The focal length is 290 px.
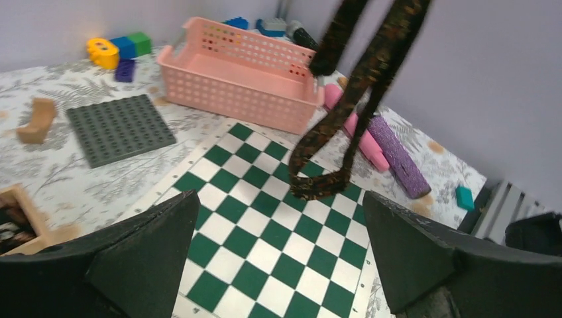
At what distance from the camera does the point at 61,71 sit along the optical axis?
519 millimetres

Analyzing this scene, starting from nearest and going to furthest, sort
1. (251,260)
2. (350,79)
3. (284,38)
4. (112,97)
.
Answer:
1. (350,79)
2. (251,260)
3. (112,97)
4. (284,38)

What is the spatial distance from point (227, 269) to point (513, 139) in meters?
0.628

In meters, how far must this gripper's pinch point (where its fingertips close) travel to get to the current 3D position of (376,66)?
0.146

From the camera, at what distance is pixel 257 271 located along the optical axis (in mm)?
364

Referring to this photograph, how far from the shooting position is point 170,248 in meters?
0.114

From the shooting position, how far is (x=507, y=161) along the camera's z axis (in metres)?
0.613

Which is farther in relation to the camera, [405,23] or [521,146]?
[521,146]

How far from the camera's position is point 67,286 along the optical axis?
0.060m

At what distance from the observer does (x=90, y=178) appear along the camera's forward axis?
39.3 centimetres

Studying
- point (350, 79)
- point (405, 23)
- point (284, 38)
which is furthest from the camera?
point (284, 38)

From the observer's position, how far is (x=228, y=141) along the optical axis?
504 millimetres

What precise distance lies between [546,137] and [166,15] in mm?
826

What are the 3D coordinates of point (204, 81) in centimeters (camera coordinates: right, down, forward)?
(-13.3, -13.7, 48.4)

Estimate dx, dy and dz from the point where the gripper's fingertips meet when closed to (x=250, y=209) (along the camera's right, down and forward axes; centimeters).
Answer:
(-4.5, 5.2, 27.4)

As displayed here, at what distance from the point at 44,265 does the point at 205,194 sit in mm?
374

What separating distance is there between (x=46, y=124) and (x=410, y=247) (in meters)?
0.523

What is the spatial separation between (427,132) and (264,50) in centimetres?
44.4

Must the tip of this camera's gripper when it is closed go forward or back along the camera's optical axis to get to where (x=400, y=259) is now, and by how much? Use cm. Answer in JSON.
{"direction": "back", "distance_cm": 4.7}

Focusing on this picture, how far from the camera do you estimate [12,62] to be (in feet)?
1.600

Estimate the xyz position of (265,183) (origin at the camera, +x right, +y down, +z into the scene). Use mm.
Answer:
(-27, 34, 463)

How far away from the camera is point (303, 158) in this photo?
332 millimetres

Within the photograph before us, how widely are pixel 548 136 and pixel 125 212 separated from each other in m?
0.756

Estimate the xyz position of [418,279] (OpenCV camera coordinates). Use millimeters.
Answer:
(43, 37, 89)

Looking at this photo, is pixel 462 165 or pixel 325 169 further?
pixel 462 165

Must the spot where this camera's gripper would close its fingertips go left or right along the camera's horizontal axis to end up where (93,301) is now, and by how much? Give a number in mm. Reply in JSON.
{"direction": "left", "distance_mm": 44}

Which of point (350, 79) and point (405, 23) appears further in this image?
point (350, 79)
